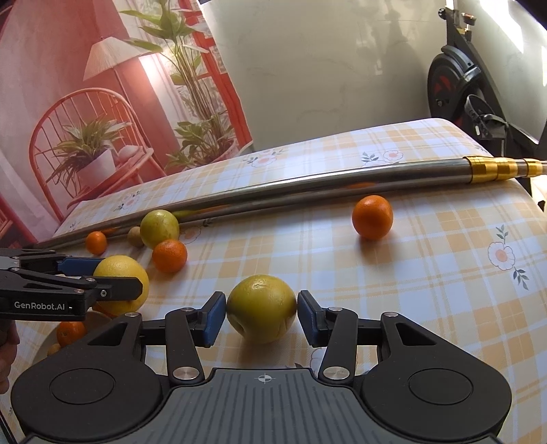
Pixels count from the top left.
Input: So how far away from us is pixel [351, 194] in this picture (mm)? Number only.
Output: 243
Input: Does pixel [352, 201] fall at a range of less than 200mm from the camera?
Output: nope
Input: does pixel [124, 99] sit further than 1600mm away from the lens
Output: nope
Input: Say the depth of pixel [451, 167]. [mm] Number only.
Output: 199
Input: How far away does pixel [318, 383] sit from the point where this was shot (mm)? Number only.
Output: 54
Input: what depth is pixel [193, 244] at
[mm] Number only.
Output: 282
